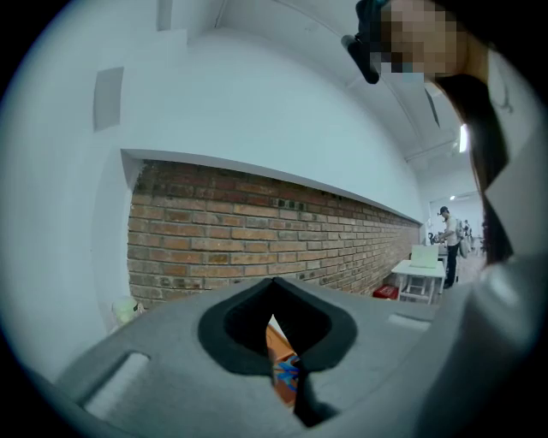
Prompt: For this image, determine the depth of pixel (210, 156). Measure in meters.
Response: Its depth is about 0.427 meters.

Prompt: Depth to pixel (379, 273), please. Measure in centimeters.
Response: Looks like 116.4 centimeters.

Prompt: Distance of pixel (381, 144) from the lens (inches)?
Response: Estimated at 51.0 inches.

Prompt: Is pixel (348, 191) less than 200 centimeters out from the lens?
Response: Yes.

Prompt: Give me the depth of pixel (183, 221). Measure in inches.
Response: Depth: 19.4 inches.

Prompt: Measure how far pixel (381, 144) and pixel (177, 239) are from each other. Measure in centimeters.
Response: It's about 229.5 centimeters.

